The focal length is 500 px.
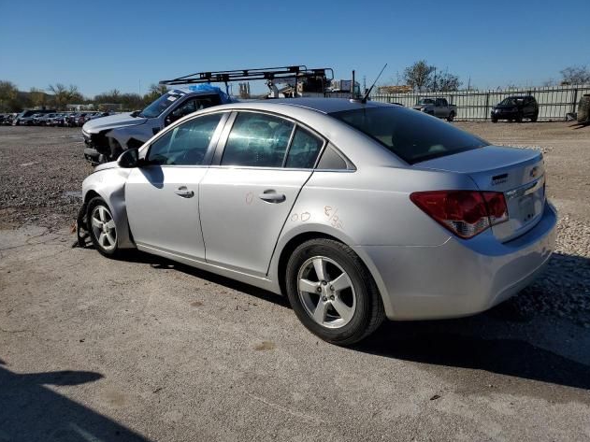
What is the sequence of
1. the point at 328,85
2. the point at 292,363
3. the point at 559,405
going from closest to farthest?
the point at 559,405
the point at 292,363
the point at 328,85

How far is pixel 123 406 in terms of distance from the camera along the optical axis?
282 cm

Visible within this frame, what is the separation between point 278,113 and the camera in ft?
12.5

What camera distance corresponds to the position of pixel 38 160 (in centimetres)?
1643

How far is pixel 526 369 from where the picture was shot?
3073mm

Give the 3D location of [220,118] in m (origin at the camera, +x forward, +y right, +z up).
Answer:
(4.24, -0.64, 0.88)

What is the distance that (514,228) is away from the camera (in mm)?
3090

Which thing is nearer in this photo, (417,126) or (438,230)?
(438,230)

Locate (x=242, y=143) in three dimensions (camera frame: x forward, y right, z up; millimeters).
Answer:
(4010, -421, 625)

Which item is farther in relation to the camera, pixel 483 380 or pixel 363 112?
pixel 363 112

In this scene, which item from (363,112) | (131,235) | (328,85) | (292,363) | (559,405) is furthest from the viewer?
(328,85)

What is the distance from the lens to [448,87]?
68354mm

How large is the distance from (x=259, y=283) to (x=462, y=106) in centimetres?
3997

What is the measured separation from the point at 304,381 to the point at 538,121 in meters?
34.9

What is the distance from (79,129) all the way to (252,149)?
45010 mm

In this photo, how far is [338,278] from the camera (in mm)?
3279

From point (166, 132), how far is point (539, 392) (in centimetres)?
371

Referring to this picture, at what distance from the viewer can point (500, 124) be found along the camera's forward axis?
3059 cm

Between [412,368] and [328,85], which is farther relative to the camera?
[328,85]

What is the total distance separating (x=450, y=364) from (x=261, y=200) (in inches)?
66.9

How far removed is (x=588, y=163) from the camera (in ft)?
35.8

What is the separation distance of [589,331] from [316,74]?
10556 mm

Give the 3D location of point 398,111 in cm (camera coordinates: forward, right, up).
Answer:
(414, 86, 91)
